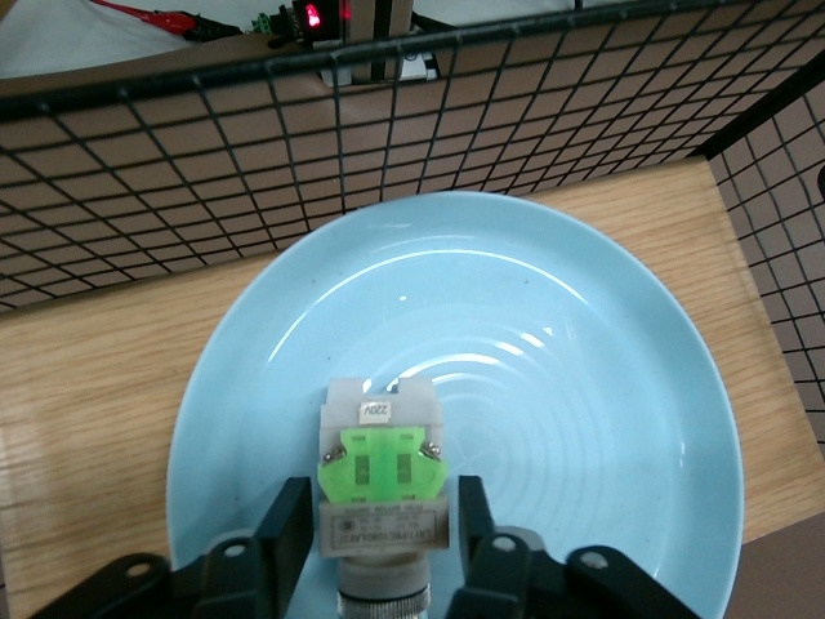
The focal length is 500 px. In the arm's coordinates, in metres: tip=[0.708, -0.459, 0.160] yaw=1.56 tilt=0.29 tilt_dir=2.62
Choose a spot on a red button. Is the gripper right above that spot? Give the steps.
Red button: at (383, 471)
Where the gripper would land: (385, 504)
Offset right in the image: about -0.003 m
Offset up in the image: about 0.014 m
Image right, in the arm's axes = (cos(yaw), sin(yaw)) = (cos(1.56), sin(1.56)) = (0.011, 1.000)
Image up, in the arm's axes = (-sin(yaw), cos(yaw)) = (-1.000, 0.011)
Move = offset right * image right + offset up * image up = -0.003 * (0.011, 1.000) + 0.014 * (-1.000, 0.011) = (-0.014, -0.003) m
New position = tip + move = (0.708, -0.459) + (-0.014, -0.003) = (0.694, -0.462) m
Length of the move = sqrt((-0.014)^2 + (-0.003)^2) = 0.014 m
Lined up (within 0.02 m)? 0.014 < 0.02, so yes
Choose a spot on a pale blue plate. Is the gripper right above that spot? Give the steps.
Pale blue plate: at (579, 387)
Where the gripper would land: (385, 504)
Offset right in the image: about 0.072 m
Offset up in the image: about 0.038 m
Image right, in the arm's axes = (cos(yaw), sin(yaw)) = (cos(1.56), sin(1.56)) = (0.011, 1.000)
Image up, in the arm's axes = (-sin(yaw), cos(yaw)) = (-1.000, 0.011)
Move = offset right * image right + offset up * image up = 0.072 * (0.011, 1.000) + 0.038 * (-1.000, 0.011) = (-0.037, 0.072) m
New position = tip + move = (0.708, -0.459) + (-0.037, 0.072) = (0.671, -0.387) m
Length of the move = sqrt((-0.037)^2 + 0.072^2) = 0.081 m
Lined up (within 0.02 m)? 0.081 >= 0.02, so no
